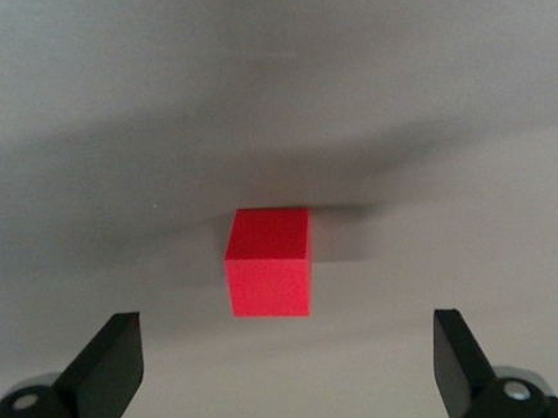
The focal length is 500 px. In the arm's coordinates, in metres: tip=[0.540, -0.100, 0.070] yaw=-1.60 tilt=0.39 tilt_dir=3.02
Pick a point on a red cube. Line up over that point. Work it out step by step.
Red cube: pixel (268, 259)
Going straight down, the gripper lands at: (302, 189)
Offset right in the picture ≈ -0.013 m
Offset up in the picture ≈ -0.013 m
Picture right, in the arm's axes = (cos(yaw), sin(yaw)) = (cos(-1.60), sin(-1.60)) = (-0.029, -1.000)
Picture up, in the arm's axes = (-sin(yaw), cos(yaw)) = (1.000, -0.029)
Move = offset right × picture right + offset up × picture up = -0.013 × (-0.029, -1.000) + (-0.013) × (1.000, -0.029) = (-0.013, 0.013) m
Target = tip + move = (0.540, -0.100) + (-0.013, 0.013) = (0.527, -0.087) m
Distance to move = √((-0.013)² + 0.013²) = 0.018 m
Lined up before the move (within 0.02 m)? 0.018 < 0.02, so yes
